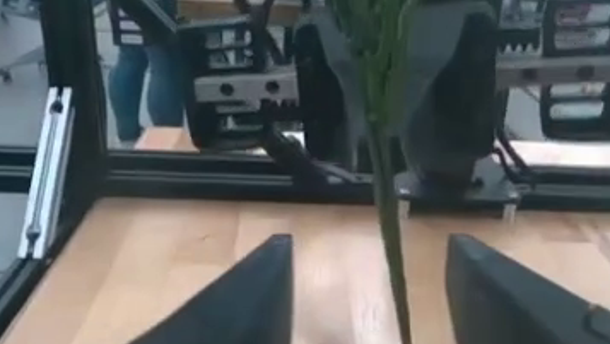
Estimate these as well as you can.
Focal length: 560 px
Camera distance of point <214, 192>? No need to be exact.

Estimated at 54 cm.

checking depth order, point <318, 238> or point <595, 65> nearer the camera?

Point <595, 65> is nearer.

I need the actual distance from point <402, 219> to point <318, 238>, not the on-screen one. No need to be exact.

The distance is about 9 cm.

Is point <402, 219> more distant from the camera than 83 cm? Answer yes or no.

no

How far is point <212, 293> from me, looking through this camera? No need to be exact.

Roughly 8 cm.

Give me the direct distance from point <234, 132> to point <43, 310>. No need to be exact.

Approximately 24 cm.

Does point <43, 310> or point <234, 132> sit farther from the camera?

It would be point <43, 310>.

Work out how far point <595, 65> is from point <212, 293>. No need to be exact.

Just about 19 cm.

